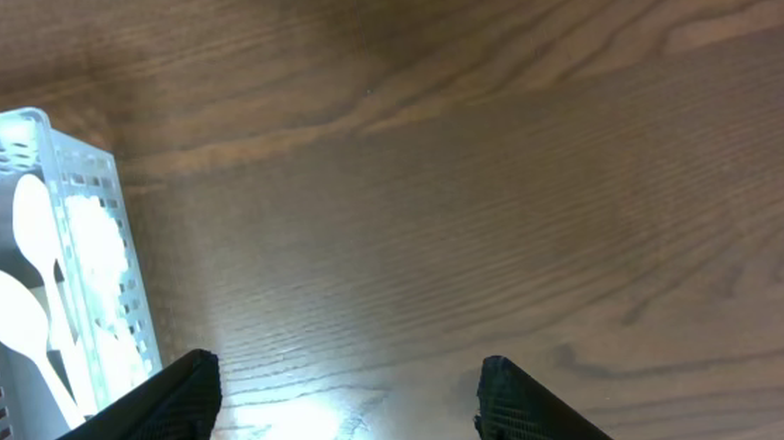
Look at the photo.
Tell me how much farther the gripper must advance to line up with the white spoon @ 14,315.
6.8 inches.
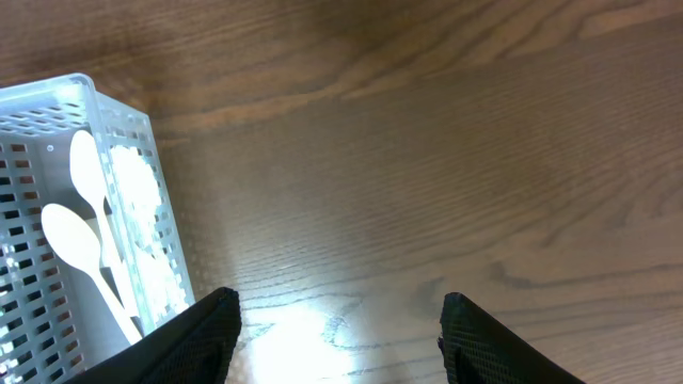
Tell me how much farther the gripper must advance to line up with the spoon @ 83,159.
8.2 inches.
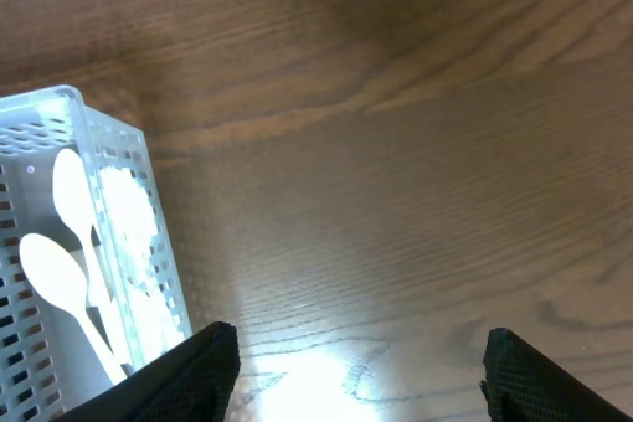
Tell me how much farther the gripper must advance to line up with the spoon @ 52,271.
6.8 inches.
